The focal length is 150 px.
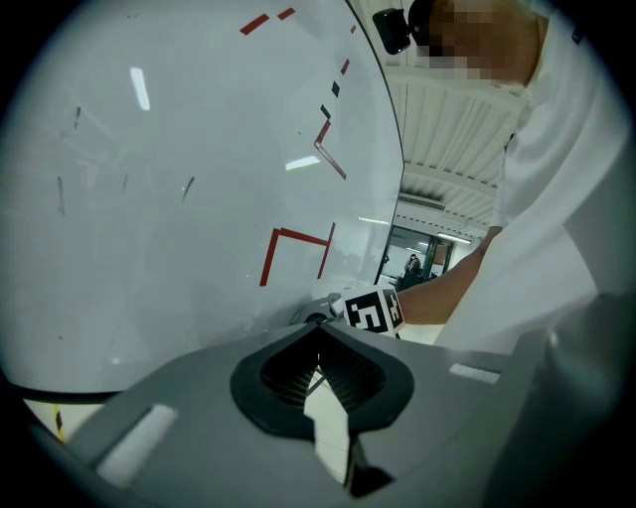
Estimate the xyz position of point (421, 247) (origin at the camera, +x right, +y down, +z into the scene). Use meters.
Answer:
(3.269, -0.158, 4.213)

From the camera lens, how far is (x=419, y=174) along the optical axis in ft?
6.791

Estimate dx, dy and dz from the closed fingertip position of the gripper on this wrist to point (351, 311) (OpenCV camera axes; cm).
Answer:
(3.7, 2.8, 8.8)

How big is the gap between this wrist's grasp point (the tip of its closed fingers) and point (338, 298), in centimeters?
11.4

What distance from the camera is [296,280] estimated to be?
10.03 inches

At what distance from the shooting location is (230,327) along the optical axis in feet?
0.541

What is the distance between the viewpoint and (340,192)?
295 mm

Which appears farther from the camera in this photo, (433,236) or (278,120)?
(433,236)

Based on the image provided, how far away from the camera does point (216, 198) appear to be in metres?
0.121

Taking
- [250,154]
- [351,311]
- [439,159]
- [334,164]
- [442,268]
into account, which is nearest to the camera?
[250,154]

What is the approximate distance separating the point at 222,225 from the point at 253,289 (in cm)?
9.2

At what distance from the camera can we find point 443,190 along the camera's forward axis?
2338 mm

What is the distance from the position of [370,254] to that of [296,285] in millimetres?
436

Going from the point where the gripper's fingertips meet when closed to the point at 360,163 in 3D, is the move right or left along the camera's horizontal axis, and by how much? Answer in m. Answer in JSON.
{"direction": "right", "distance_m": 0.094}

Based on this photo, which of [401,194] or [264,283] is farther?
[401,194]

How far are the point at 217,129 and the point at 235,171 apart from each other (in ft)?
0.144

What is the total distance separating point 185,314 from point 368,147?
495 mm

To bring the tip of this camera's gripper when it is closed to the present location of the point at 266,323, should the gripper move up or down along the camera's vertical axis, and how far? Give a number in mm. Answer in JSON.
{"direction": "down", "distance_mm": 61}

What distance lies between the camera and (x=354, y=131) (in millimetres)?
274

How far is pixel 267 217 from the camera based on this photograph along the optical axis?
17.6 cm

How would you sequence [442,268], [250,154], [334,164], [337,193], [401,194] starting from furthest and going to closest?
[442,268] > [401,194] > [337,193] > [334,164] > [250,154]

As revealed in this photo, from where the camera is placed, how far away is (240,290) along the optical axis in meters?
0.169

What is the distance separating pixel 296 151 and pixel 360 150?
21.8 centimetres

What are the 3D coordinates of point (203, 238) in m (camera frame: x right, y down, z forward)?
(-0.109, -0.013, 0.121)

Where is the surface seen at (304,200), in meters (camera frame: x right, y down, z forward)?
(-0.021, -0.079, 0.220)

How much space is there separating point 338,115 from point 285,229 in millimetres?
237

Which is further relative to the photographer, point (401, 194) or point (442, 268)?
point (442, 268)
